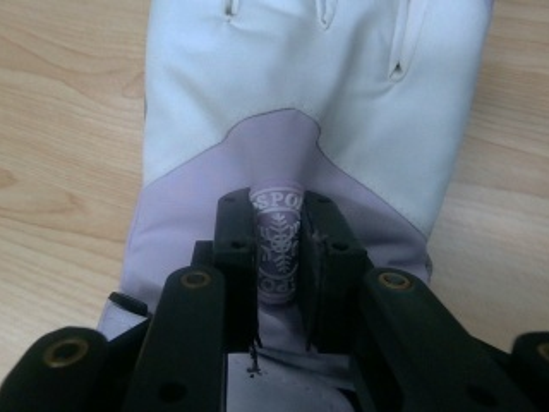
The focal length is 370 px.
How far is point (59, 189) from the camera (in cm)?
16.0
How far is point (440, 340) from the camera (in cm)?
5.6
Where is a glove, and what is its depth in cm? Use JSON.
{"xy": [307, 91], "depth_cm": 11.4}
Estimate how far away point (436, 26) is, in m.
0.114
